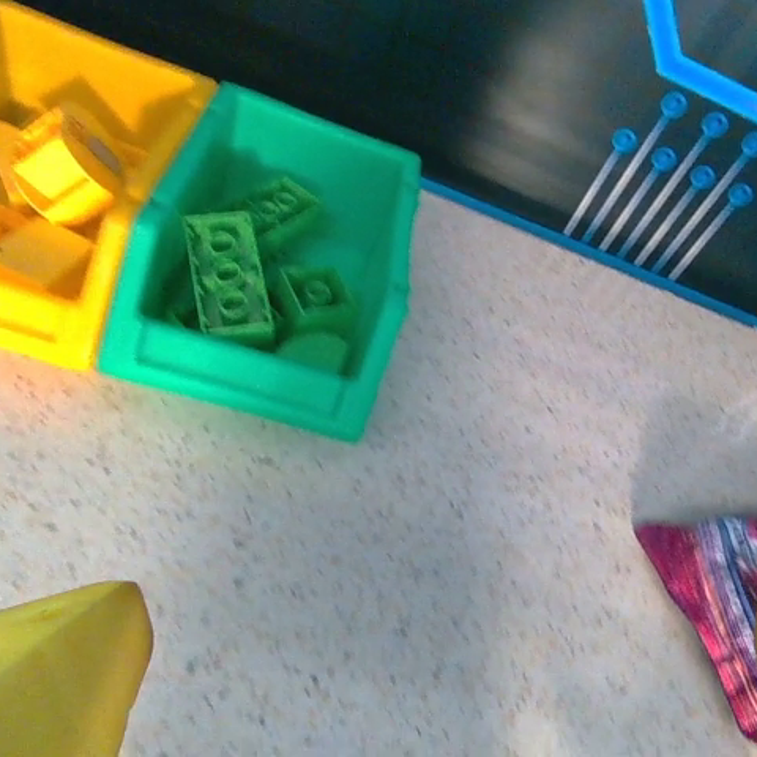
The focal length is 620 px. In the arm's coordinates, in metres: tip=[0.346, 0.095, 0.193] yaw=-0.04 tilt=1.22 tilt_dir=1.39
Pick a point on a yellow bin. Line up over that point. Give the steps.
Yellow bin: pixel (10, 63)
Spot straight below the gripper: below the picture
Gap right in the picture ≈ -0.209 m
Gap up in the picture ≈ 0.315 m
Picture right, in the arm's axes = (cos(yaw), sin(yaw)) = (cos(-0.04), sin(-0.04)) = (0.999, -0.040)
Picture up, in the arm's axes = (-sin(yaw), cos(yaw)) = (0.040, 0.999)
Move = gap right · picture right + gap up · picture up = -0.209 · (0.999, -0.040) + 0.315 · (0.040, 0.999) = (-0.196, 0.323) m
New position = tip + move = (0.346, 0.095) + (-0.196, 0.323) = (0.150, 0.418) m
Distance to move = √((-0.196)² + 0.323²) = 0.378 m
Lined up to begin with (within 0.02 m)? 0.378 ≥ 0.02, so no
